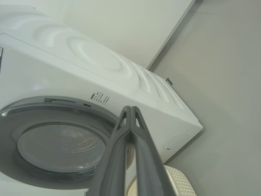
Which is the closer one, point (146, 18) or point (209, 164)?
point (209, 164)

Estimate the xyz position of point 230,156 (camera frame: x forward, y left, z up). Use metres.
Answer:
(0.385, -0.281, -0.166)

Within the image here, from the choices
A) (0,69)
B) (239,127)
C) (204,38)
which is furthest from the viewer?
(204,38)

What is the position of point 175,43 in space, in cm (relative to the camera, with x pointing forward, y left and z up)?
(78.2, -25.9, 31.5)

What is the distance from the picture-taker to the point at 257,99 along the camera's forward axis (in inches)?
14.90

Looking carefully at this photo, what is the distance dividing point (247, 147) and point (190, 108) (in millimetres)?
225

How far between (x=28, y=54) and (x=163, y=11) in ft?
2.639

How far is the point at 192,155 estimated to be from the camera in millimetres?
476

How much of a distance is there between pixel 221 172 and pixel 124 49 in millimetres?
774

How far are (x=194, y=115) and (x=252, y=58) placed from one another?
257mm

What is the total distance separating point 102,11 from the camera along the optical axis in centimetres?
72.6

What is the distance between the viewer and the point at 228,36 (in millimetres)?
521

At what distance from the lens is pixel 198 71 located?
582 mm

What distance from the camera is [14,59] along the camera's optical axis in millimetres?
248

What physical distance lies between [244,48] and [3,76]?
2.254 ft

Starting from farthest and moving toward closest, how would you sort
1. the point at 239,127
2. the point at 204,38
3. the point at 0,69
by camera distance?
1. the point at 204,38
2. the point at 239,127
3. the point at 0,69

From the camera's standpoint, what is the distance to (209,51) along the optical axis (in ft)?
1.881

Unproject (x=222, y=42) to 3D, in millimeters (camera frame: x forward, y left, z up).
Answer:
(535, -361, 218)

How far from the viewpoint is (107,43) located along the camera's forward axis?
82.6cm

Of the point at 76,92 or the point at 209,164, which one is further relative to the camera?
the point at 209,164

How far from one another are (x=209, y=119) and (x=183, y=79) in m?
0.234

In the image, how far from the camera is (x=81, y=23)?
2.401 ft

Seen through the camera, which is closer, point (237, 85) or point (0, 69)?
point (0, 69)
